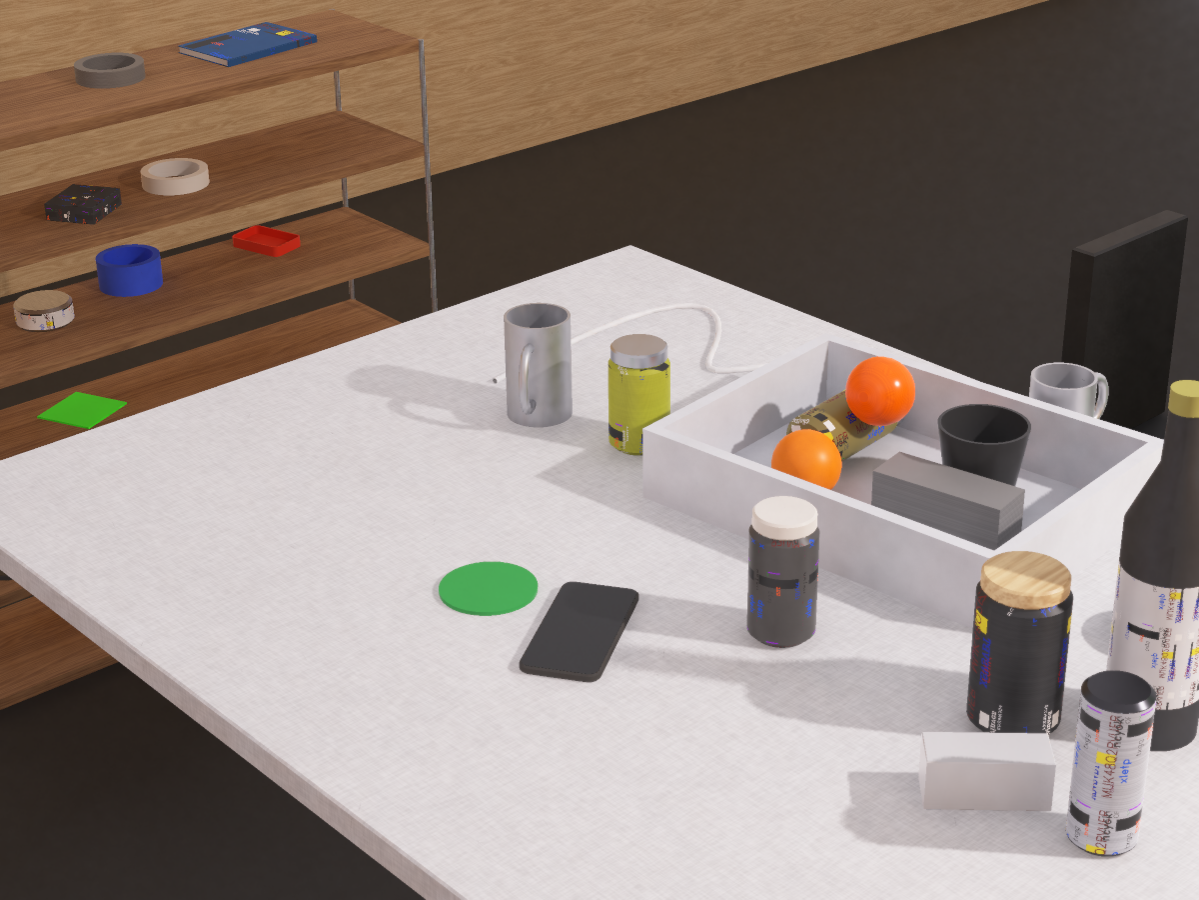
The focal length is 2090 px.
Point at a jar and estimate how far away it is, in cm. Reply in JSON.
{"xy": [782, 571], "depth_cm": 176.7}
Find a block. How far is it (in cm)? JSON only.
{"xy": [949, 499], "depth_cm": 193.6}
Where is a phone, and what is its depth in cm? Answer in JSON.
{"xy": [580, 632], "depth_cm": 182.0}
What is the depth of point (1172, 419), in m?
1.567
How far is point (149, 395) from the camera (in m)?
3.275
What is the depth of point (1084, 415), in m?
2.038
